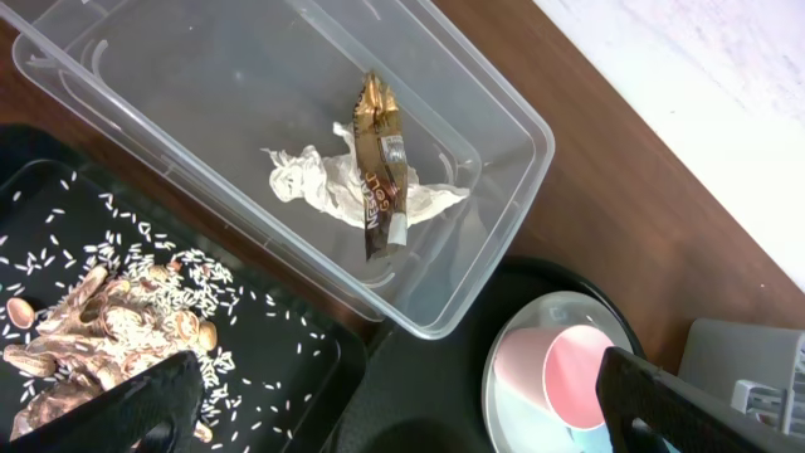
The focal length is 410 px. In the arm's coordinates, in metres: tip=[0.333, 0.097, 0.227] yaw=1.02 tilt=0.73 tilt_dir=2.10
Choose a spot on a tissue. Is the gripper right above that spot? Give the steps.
Tissue: pixel (315, 189)
Where the gripper would land: (281, 320)
Gap right in the picture ≈ 0.015 m
Gap up in the picture ≈ 0.097 m
Picture right, in the arm's axes = (cos(yaw), sin(yaw)) = (cos(1.02), sin(1.02)) = (0.523, 0.852)
Picture up, in the arm's axes = (-sin(yaw), cos(yaw)) = (-0.852, 0.523)
Move = gap right · picture right + gap up · picture up = 0.015 · (0.523, 0.852) + 0.097 · (-0.852, 0.523) = (-0.075, 0.064) m
New position = tip + move = (0.333, 0.097) + (-0.075, 0.064) = (0.258, 0.161) m
Distance to move = √((-0.075)² + 0.064²) = 0.099 m
Lined up (within 0.02 m)? 0.099 ≥ 0.02, so no
